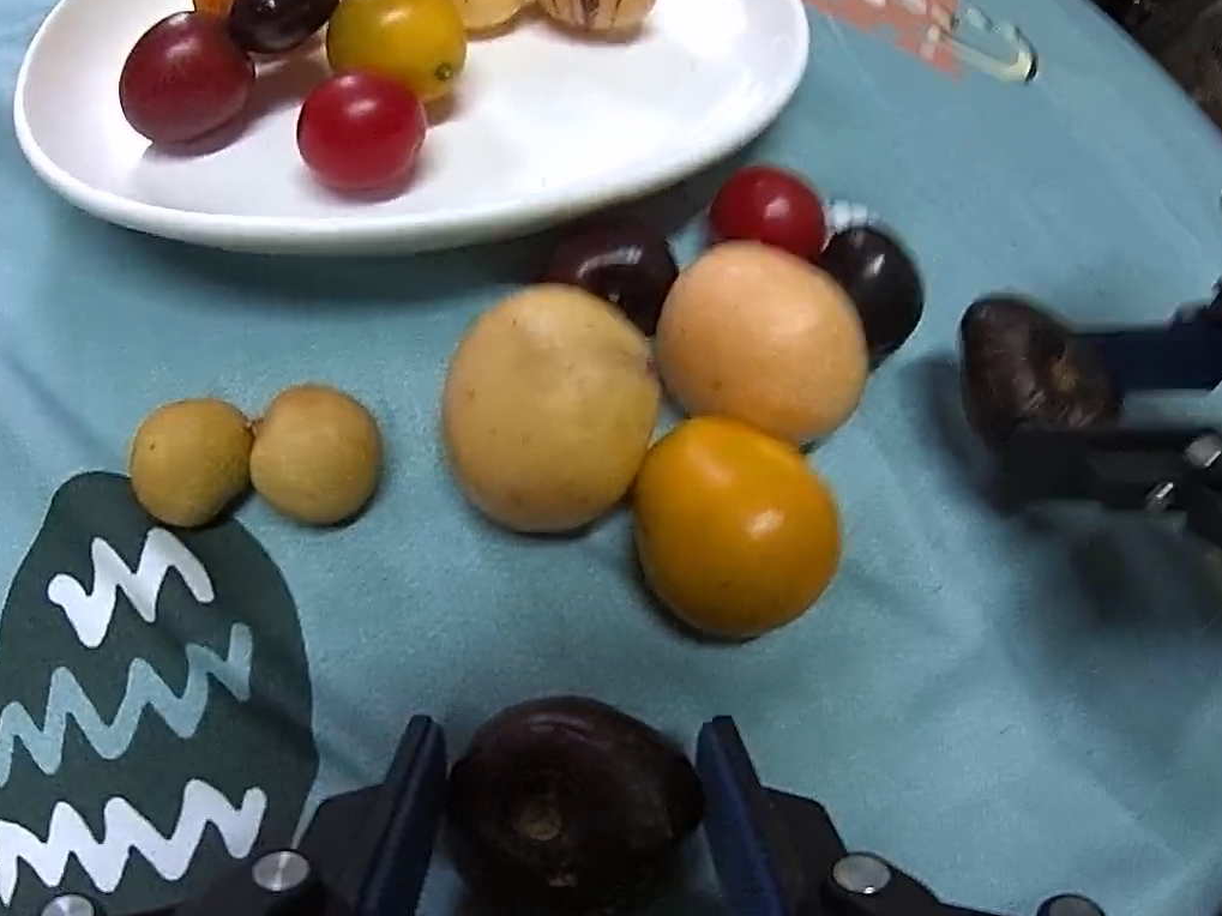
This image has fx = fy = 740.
Ranking the objects by how close they appear to the image's bottom edge, closest first, does the orange fruit at x=738, y=528 rank above the dark brown-red fruit at x=571, y=803?

no

If you slide a card upward over the picture from the bottom, which of the dark brown-red fruit at x=571, y=803 or the orange fruit at x=738, y=528 disappears later?

the orange fruit

